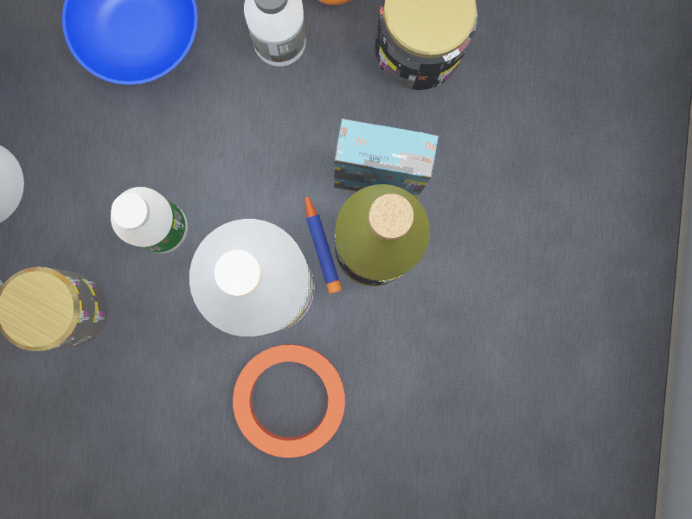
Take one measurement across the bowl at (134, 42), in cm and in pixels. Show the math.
Real span ≈ 12.2 cm
Edge pixels: (67, 42), (192, 42)
Span in the image = 192 − 67 = 125 px
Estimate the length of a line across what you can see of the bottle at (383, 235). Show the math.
Real span ≈ 7.4 cm
Edge pixels: (335, 235), (429, 235)
Span in the image = 429 − 335 = 94 px
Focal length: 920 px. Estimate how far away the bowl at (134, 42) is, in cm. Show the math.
Distance from the camera = focal length × real span ÷ span in the image = 920 × 12.2 ÷ 125 = 89.8 cm
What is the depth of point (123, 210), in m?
0.774
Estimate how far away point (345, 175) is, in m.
0.829
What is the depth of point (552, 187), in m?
0.925
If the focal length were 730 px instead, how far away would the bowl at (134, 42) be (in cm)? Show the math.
Distance from the camera = focal length × real span ÷ span in the image = 730 × 12.2 ÷ 125 = 71.2 cm
